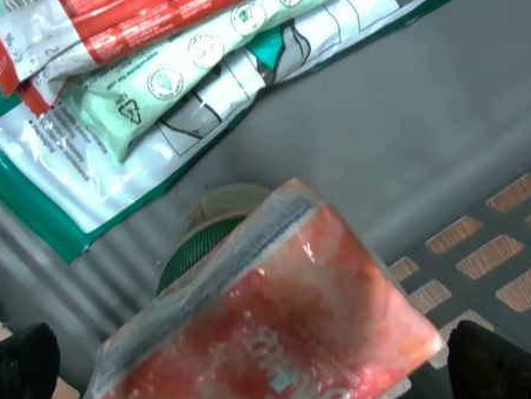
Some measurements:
The gripper is lined up with the packet at [282, 335] once it moves 1cm right and 1cm up.
